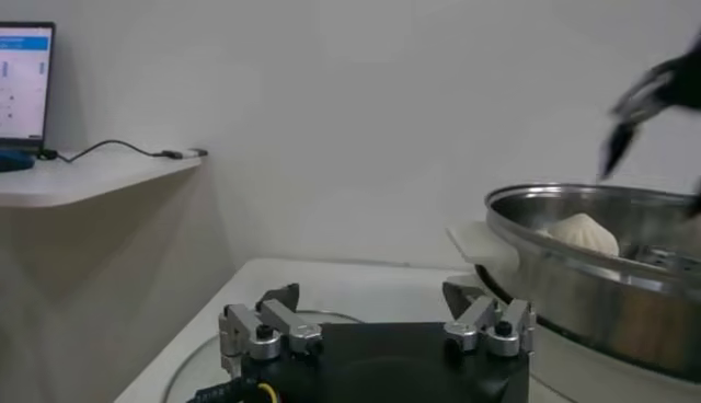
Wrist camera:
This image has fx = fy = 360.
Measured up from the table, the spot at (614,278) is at 21.4 cm.
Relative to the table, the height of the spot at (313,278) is 0.0 cm.
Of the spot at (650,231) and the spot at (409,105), the spot at (409,105) is higher.
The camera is 32.7 cm above the table.
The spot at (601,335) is 17.0 cm above the table.
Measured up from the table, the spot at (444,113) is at 29.8 cm.
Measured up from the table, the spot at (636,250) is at 15.4 cm.
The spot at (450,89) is 34.1 cm above the table.
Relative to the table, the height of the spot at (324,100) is 31.7 cm.
